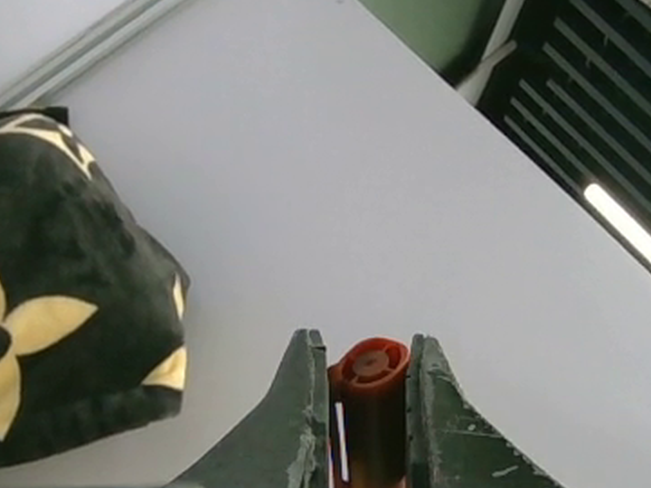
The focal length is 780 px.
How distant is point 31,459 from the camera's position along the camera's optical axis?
2.268 feet

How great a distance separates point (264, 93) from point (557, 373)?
18.66 inches

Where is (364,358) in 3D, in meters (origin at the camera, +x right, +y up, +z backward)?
(0.007, -0.021, -0.140)

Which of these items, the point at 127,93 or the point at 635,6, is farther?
the point at 635,6

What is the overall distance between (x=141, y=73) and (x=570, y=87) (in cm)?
218.7

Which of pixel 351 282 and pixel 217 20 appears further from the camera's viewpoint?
pixel 217 20

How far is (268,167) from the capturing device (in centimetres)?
92.1

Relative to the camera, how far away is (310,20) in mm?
986

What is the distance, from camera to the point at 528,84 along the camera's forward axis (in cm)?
301.1

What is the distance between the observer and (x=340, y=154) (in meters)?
0.93

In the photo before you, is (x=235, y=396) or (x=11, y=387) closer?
(x=11, y=387)

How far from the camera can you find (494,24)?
2571 millimetres

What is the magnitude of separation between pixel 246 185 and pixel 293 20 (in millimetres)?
229

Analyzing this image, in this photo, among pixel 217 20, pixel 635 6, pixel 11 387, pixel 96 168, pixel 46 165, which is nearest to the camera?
pixel 11 387

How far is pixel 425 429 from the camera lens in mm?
99

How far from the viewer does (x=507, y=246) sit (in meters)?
0.89

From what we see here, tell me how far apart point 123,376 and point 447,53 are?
2.07 m

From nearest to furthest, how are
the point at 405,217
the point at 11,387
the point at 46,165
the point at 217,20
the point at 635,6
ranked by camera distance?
the point at 11,387, the point at 46,165, the point at 405,217, the point at 217,20, the point at 635,6

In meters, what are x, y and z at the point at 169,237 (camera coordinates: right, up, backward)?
(-0.175, 0.007, -0.893)

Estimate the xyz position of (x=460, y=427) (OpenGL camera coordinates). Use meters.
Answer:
(0.017, -0.024, -0.099)

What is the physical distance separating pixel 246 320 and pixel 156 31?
1.258 ft

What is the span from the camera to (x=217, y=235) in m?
0.90

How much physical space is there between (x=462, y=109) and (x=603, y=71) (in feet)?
6.10
